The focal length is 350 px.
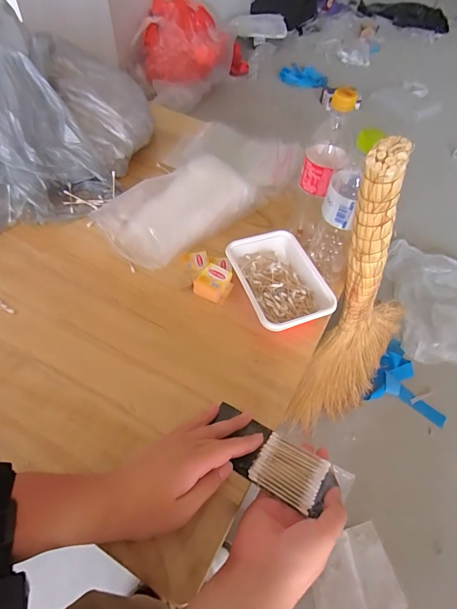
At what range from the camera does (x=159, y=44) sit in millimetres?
2134

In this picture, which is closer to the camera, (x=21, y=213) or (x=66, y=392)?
(x=66, y=392)

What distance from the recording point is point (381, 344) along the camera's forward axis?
0.931 metres

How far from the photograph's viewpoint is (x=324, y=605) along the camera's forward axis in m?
0.708

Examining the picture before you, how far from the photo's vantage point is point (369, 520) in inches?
32.04

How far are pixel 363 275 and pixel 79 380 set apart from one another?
1.301ft

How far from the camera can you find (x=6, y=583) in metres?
0.268

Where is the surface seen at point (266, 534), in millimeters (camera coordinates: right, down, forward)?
(33, 203, 312)

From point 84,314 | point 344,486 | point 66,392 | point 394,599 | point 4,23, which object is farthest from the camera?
point 4,23

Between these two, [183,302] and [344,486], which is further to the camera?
[183,302]

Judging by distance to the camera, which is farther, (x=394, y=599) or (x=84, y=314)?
(x=394, y=599)

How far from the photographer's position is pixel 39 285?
53.1 cm

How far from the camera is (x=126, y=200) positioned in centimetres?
58.6

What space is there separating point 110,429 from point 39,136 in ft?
1.663

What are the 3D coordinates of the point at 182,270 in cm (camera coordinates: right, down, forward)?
(-7.2, -5.2, 54.8)

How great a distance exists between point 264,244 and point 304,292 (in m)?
0.105

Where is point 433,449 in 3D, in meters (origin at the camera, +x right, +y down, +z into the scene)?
(0.527, 0.373, 0.905)

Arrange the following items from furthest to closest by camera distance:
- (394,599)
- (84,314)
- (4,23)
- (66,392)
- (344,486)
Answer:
(4,23)
(394,599)
(84,314)
(66,392)
(344,486)

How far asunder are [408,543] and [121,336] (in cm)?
79.0

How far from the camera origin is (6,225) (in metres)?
0.594

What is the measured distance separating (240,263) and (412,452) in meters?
0.725

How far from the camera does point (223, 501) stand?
0.372 metres

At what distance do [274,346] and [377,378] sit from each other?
669 mm
